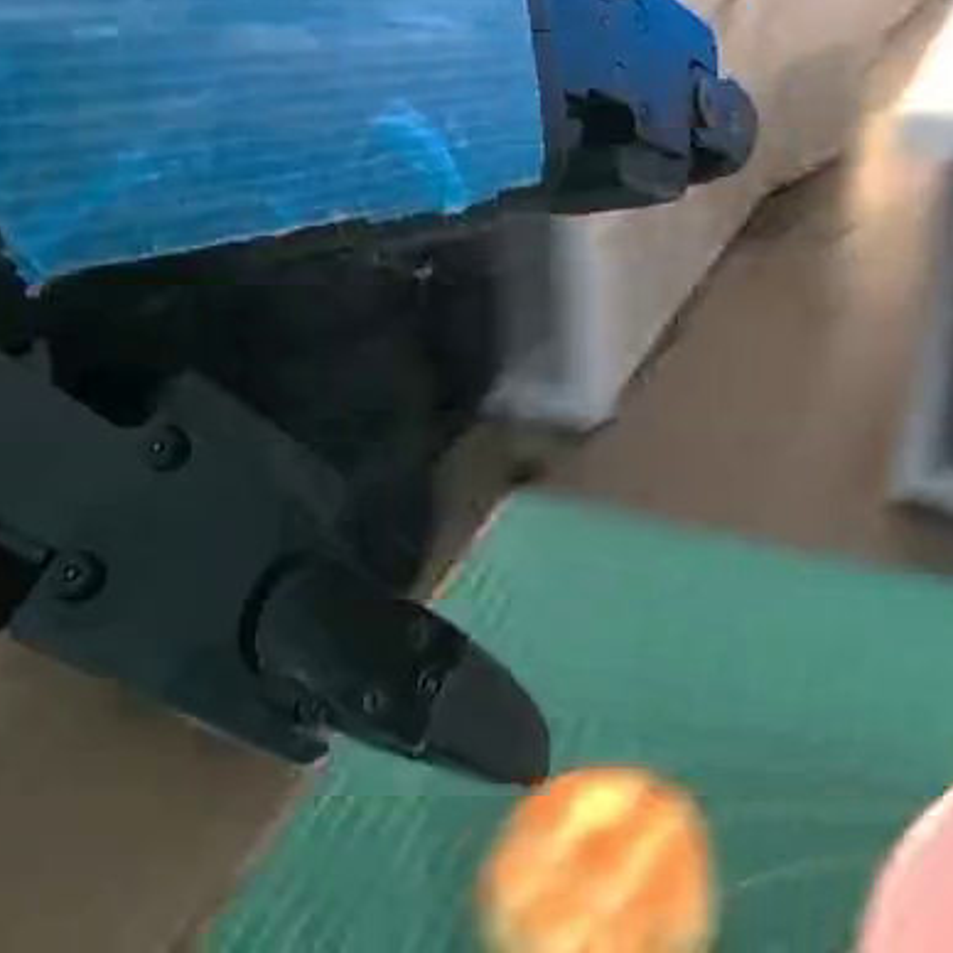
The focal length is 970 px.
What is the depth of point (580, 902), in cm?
29.9
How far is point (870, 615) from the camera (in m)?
0.461
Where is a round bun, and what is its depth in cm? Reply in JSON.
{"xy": [595, 868], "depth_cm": 30.5}
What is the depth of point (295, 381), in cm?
107.2
